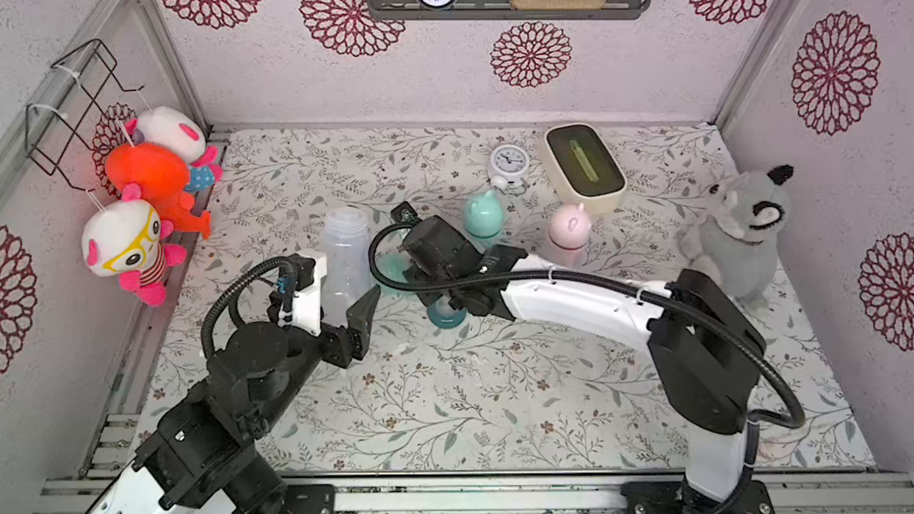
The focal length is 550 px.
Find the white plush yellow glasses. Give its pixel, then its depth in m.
(123, 238), 0.808 m
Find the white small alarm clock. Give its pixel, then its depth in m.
(510, 162), 1.135 m
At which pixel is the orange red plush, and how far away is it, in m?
(153, 168), 0.905 m
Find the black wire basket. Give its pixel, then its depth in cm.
(47, 131), 73.7 cm
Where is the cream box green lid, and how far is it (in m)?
(581, 169), 1.082 m
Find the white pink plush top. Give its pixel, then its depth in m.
(164, 126), 0.955 m
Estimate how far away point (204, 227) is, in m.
1.026
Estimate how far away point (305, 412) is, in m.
0.845
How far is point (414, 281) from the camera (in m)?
0.792
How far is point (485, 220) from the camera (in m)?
0.883
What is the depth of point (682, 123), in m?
1.251
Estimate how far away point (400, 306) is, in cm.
96.0
